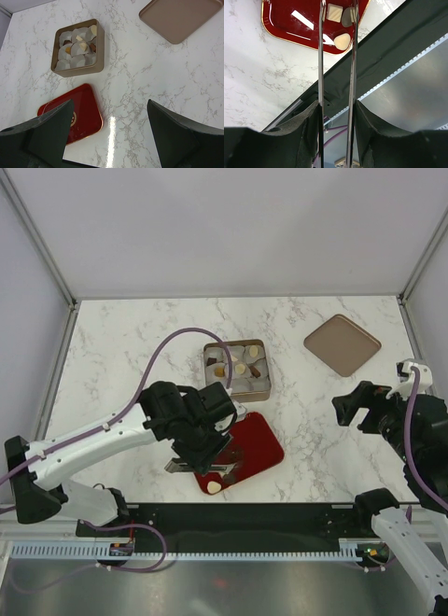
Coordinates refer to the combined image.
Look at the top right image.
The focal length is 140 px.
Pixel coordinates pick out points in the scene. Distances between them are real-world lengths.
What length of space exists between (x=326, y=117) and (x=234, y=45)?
0.958 feet

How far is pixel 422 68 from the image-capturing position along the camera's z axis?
34.8cm

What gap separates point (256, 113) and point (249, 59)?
17.6 cm

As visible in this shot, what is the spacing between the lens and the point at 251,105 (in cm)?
37.6

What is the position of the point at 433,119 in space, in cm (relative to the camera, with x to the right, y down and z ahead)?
(33.8, 12.4, 48.1)

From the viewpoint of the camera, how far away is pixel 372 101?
1.320 ft

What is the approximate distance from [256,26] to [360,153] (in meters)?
0.283

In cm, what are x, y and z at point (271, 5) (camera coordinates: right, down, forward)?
(-11.7, -13.9, 23.9)

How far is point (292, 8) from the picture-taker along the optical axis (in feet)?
0.805

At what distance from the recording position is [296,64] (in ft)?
1.033

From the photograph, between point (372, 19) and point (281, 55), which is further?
point (281, 55)

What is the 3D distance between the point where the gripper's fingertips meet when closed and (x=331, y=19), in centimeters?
16.9

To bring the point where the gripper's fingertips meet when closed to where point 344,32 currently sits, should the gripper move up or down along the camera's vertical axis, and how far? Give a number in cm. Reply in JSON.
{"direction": "up", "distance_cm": 12.4}

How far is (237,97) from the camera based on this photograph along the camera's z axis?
1.164 feet

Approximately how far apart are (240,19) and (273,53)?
80 mm

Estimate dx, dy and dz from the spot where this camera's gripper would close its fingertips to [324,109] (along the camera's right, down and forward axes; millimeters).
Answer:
(-37, 53, 248)

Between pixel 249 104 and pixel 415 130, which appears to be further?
pixel 415 130

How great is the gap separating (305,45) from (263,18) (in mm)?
83

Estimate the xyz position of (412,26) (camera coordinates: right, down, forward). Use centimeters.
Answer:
(15.5, -12.0, 28.2)

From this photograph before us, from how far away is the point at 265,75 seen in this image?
32.3 cm

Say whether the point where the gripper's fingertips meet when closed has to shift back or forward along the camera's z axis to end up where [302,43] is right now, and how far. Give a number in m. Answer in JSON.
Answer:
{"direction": "forward", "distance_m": 0.120}

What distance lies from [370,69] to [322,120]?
0.230m

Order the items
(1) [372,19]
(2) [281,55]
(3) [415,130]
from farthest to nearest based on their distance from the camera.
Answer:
(3) [415,130]
(2) [281,55]
(1) [372,19]

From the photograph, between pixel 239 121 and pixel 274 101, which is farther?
pixel 239 121

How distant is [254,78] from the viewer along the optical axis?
0.324m

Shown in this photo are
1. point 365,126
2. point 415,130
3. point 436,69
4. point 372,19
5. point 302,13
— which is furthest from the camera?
point 415,130

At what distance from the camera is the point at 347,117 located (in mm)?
431
